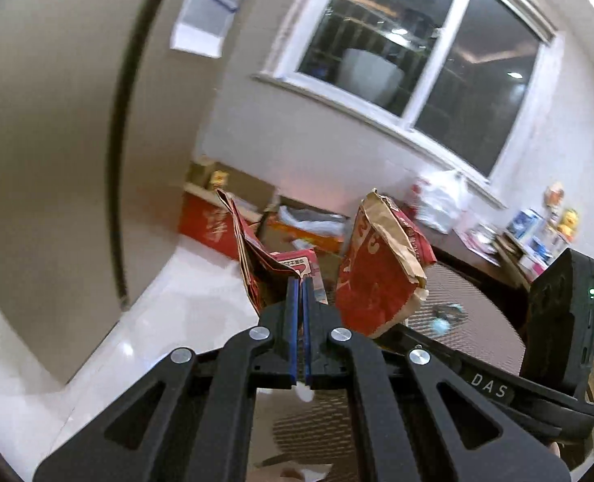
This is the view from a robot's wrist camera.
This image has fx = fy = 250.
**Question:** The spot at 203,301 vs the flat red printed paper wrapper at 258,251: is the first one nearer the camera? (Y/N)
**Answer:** N

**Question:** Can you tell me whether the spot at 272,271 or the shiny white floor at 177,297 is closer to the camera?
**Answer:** spot at 272,271

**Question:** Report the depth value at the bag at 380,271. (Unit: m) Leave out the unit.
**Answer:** 0.163

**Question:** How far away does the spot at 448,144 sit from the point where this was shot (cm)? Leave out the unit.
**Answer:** 117.6

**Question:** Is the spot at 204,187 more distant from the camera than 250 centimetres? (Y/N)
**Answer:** N

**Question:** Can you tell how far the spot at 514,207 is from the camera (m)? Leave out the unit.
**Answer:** 1.151

